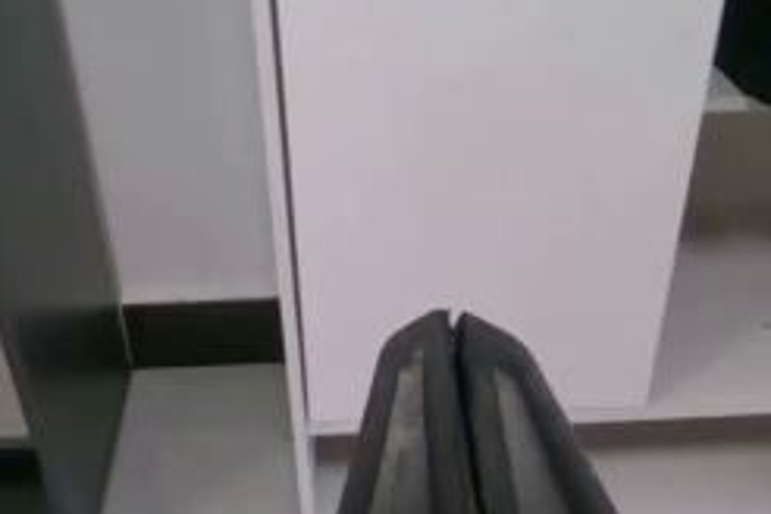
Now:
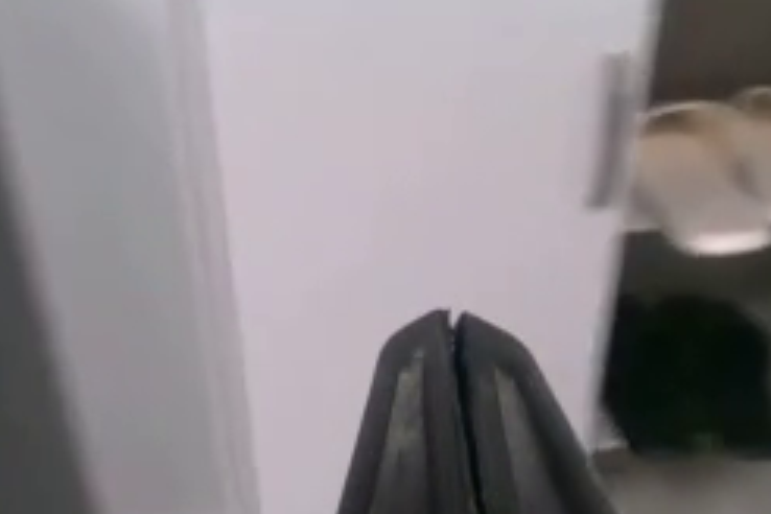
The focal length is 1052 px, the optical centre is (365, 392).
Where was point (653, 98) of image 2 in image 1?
out of view
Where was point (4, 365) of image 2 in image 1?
out of view
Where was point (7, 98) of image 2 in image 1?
out of view
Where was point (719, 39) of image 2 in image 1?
out of view
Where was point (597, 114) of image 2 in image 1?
out of view
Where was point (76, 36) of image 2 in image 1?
out of view
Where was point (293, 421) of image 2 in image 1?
out of view
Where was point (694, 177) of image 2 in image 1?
out of view
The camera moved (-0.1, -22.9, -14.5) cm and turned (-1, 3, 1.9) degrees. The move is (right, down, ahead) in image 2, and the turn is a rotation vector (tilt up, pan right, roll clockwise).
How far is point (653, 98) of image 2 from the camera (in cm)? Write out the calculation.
Match in image 1: out of view, so can't triangulate
Depth by eye ≈ 79.7 cm
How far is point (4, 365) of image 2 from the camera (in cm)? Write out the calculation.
Match in image 1: out of view, so can't triangulate
Depth by eye ≈ 74.2 cm
